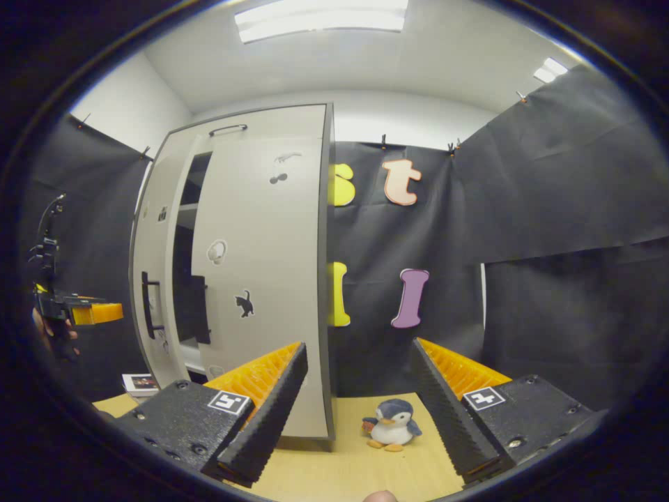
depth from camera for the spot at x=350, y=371 35.0 in
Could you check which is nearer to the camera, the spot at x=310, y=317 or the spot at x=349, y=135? the spot at x=310, y=317
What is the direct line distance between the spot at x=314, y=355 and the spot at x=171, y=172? 25.0 in
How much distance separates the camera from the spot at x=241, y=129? 18.4 in
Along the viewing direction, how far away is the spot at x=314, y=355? 15.5 in
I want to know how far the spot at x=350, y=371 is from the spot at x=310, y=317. 27.6 in
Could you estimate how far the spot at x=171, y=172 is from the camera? 18.1 in
